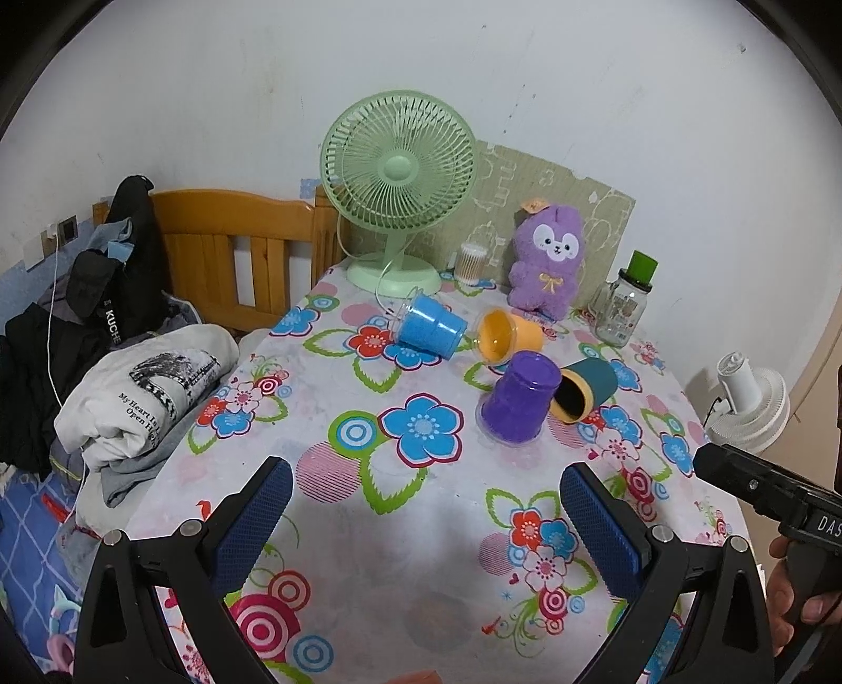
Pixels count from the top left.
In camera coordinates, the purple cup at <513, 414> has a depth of 299 millimetres.
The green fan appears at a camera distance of 359 millimetres.
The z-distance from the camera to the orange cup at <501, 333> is 416 millimetres.
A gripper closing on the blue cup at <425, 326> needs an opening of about 81 millimetres.
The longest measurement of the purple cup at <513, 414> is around 97 millimetres.
